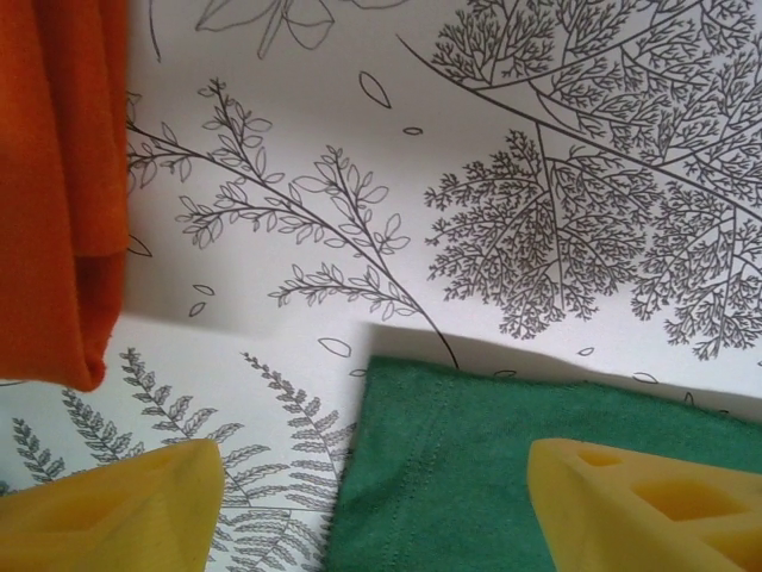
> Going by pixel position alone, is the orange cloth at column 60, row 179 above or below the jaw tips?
In the picture, the orange cloth at column 60, row 179 is above the jaw tips.
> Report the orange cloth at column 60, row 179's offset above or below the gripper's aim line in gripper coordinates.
Move the gripper 0.053 m up.
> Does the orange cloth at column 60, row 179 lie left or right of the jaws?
Looks like left.
